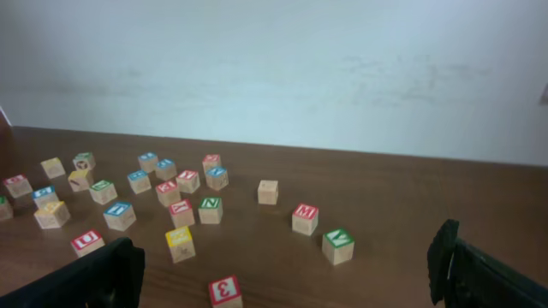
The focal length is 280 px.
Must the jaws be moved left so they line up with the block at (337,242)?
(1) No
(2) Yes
1
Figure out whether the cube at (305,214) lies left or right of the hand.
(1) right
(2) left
1
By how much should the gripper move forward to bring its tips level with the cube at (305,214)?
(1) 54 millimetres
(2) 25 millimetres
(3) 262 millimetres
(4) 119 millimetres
3
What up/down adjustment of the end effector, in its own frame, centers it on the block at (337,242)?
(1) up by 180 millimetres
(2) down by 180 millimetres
2
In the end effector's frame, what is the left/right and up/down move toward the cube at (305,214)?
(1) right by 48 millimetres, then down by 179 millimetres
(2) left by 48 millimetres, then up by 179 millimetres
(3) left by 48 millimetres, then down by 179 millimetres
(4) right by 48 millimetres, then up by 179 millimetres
1
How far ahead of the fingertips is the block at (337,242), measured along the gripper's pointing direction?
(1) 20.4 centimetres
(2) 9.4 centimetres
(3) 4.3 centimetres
1
